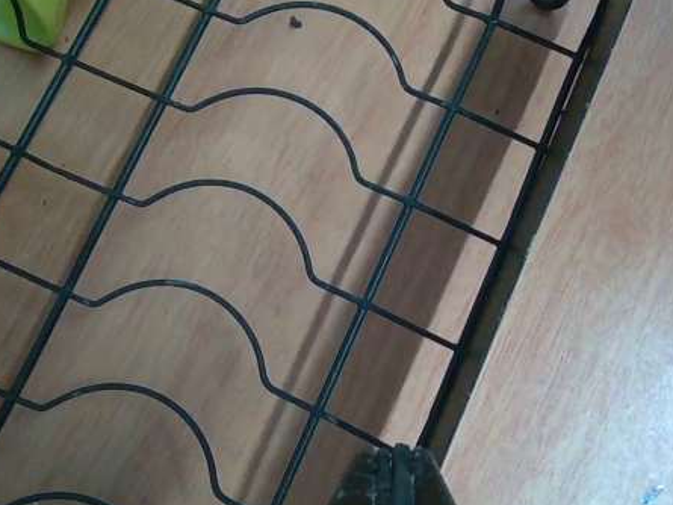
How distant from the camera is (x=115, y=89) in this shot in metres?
0.23

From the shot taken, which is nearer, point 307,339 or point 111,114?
point 307,339

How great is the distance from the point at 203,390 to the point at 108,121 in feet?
0.35

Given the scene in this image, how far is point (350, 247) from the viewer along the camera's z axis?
21.2 cm

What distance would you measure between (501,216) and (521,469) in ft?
0.29

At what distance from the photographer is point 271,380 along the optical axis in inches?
8.09

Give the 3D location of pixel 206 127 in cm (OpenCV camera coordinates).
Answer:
(-4.8, -4.6, 22.7)

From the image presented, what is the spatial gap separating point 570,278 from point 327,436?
101 mm

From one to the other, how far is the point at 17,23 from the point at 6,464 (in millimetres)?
159

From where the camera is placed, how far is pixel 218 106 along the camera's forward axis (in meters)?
0.23

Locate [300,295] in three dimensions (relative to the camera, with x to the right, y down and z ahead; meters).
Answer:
(-0.012, 0.015, 0.210)

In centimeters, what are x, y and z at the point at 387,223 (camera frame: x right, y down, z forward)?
(1.9, -1.1, 21.3)

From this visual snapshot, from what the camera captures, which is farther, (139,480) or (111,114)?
(111,114)

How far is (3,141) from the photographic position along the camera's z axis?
23.2 cm

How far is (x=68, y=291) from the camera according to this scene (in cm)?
21.7

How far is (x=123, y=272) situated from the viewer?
8.59 inches

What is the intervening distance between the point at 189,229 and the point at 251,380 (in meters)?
0.06

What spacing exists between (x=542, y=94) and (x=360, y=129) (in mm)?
69

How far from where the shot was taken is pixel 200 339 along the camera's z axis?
0.21 meters

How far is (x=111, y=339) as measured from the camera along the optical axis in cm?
21.4

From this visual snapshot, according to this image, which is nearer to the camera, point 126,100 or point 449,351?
point 449,351
